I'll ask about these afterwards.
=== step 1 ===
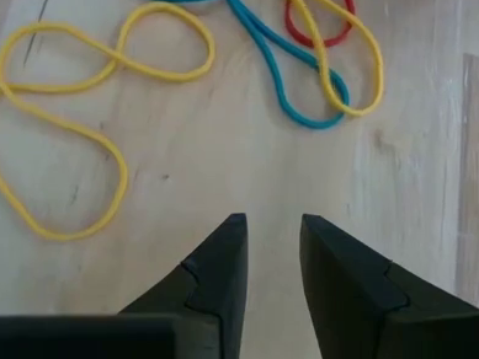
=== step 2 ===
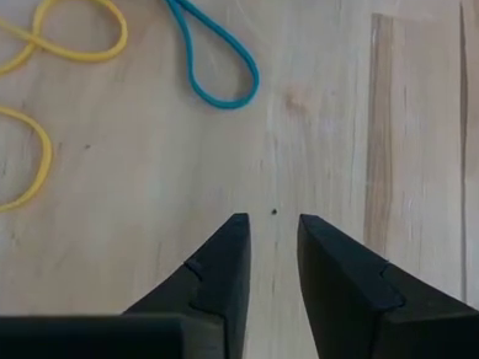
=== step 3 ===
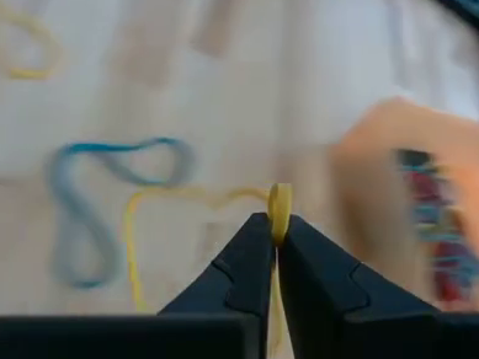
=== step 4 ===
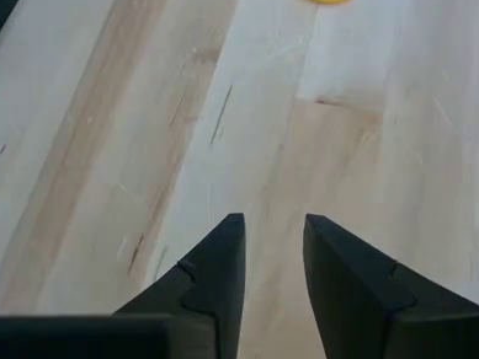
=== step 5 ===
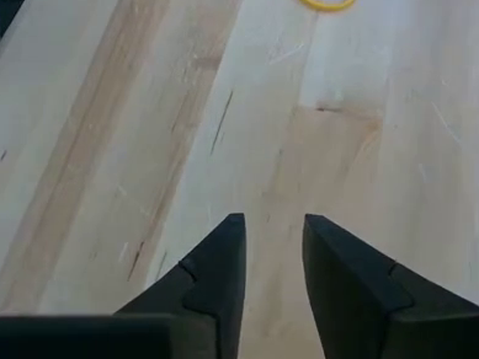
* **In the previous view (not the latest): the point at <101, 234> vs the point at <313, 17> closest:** The point at <101, 234>
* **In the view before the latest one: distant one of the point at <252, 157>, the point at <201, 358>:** The point at <252, 157>
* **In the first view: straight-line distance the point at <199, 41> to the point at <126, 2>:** 3.1 cm
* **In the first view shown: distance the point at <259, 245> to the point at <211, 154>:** 3.6 cm
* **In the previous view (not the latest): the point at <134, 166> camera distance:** 20.0 cm
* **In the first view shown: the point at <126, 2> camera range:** 14.8 cm
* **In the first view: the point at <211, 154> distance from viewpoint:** 14.3 cm
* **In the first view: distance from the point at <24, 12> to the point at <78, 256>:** 8.9 cm
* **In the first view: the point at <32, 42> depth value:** 14.0 cm
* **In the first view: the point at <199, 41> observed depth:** 15.0 cm
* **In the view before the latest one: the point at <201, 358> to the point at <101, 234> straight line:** 16.0 cm
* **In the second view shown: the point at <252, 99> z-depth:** 16.3 cm
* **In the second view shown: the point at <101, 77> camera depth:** 15.5 cm
